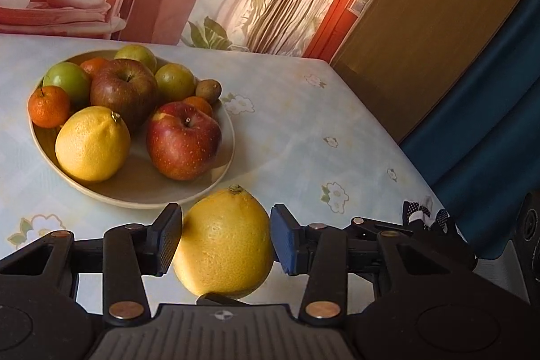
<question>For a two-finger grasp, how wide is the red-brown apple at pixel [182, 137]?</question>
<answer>5.9 centimeters.</answer>
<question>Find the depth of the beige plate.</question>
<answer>26.8 centimeters.</answer>
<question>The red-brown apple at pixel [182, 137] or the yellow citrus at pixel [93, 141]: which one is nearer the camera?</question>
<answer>The yellow citrus.</answer>
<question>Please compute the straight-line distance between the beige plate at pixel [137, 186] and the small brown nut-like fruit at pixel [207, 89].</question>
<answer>12.4 centimeters.</answer>
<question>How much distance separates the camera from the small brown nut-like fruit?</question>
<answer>33.6 centimeters.</answer>
